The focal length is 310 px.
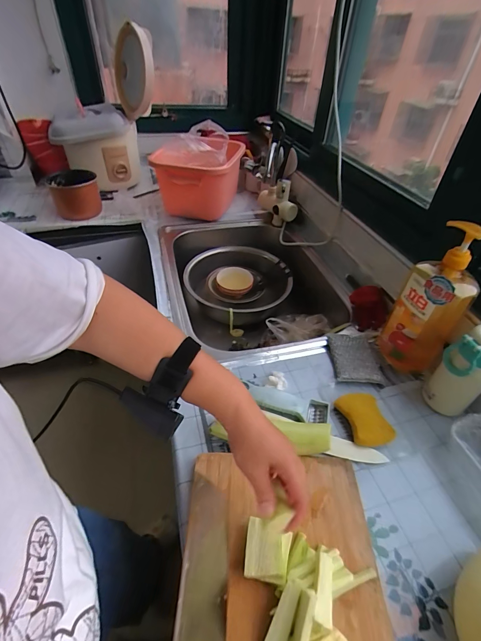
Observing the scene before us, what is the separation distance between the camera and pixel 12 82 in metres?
1.076

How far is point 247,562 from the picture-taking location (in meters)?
0.368

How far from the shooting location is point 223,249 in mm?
1107

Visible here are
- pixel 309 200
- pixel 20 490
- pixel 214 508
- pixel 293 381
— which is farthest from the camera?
pixel 309 200

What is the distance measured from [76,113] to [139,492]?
134.3cm

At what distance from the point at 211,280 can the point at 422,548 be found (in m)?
0.823

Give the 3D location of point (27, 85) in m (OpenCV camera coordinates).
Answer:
(-0.741, -0.820, 1.088)

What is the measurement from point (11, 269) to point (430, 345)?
0.649 metres

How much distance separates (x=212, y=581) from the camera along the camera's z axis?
0.374 m

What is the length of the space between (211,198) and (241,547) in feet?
2.942

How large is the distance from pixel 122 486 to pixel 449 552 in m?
0.985

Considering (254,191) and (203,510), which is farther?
(254,191)

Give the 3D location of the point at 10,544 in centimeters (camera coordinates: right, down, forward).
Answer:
(-14.7, 14.3, 19.9)

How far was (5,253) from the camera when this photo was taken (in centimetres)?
23.1

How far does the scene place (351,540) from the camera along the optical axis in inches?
15.87

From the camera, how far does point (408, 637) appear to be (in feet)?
1.166

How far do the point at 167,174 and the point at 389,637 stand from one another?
3.523 ft

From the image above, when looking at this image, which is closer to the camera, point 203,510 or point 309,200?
point 203,510

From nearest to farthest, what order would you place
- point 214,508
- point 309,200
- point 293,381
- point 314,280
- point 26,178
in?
1. point 214,508
2. point 293,381
3. point 314,280
4. point 309,200
5. point 26,178

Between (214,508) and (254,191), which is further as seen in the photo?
(254,191)

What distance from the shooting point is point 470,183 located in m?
0.572

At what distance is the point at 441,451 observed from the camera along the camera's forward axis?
20.34 inches

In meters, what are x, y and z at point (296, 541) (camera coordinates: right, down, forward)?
(0.071, 0.278, 0.393)
